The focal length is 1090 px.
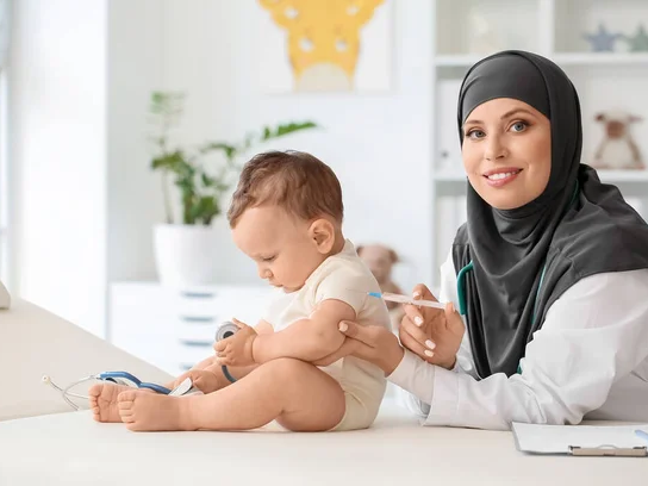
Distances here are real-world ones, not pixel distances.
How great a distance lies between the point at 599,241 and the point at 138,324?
2937mm

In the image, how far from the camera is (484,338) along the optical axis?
1866mm

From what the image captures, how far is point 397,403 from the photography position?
12.5 ft

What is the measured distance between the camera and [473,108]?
1.79m

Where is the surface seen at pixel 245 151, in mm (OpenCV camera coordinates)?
(-334, -390, 4663)

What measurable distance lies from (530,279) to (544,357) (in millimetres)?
187

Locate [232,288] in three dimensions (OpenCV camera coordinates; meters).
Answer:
(-0.35, 0.18, 4.19)

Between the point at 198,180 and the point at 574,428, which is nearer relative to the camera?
the point at 574,428

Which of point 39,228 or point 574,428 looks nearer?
point 574,428

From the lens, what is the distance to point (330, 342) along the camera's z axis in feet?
4.97

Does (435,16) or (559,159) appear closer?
(559,159)

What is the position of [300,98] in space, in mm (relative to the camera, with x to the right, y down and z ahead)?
(-98, -611, 4601)

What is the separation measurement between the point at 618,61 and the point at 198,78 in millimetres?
1804

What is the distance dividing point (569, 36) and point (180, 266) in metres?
1.74

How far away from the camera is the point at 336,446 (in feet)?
4.83

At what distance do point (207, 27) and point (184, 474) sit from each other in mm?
3644

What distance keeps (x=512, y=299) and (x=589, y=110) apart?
7.98 feet

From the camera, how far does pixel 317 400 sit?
1543 mm

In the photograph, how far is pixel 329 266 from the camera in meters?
1.61

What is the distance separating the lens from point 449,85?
13.2 feet

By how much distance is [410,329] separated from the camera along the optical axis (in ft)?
5.34
